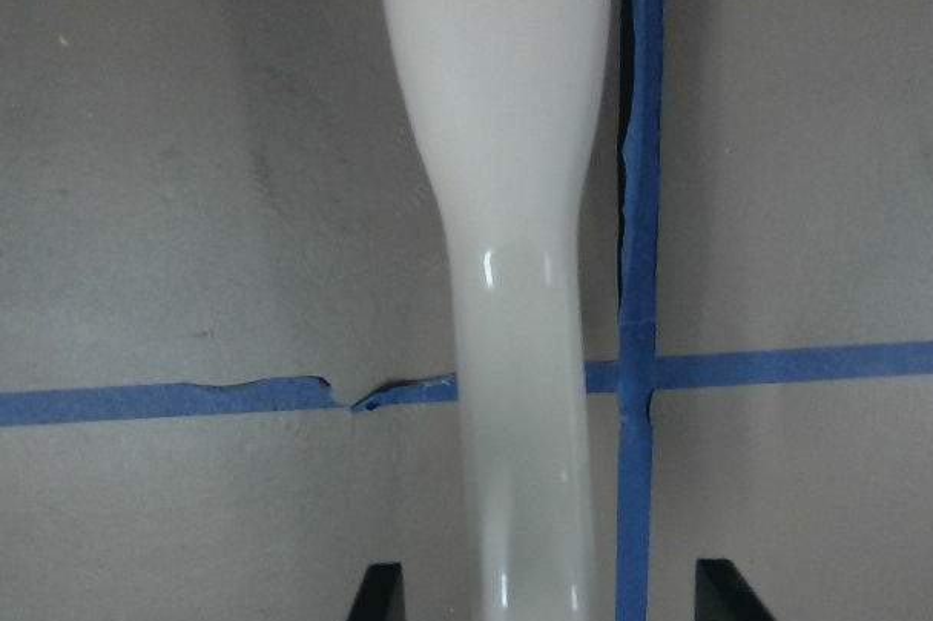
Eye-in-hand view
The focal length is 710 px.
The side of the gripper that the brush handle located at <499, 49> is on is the left.
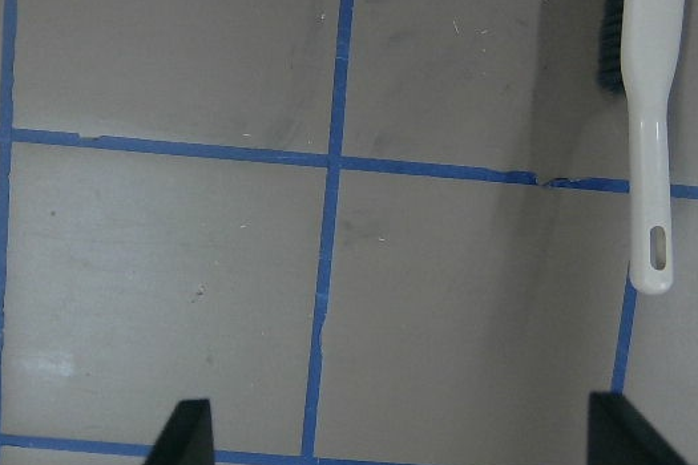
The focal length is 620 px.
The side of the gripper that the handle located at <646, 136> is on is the right.
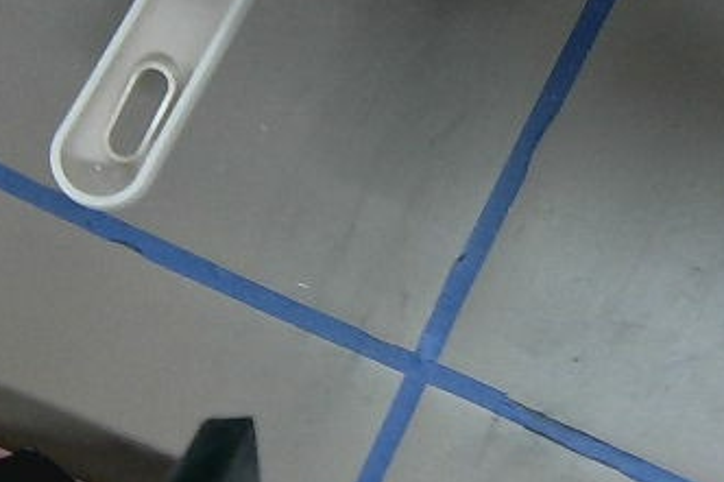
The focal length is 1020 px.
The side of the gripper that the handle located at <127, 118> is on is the left.
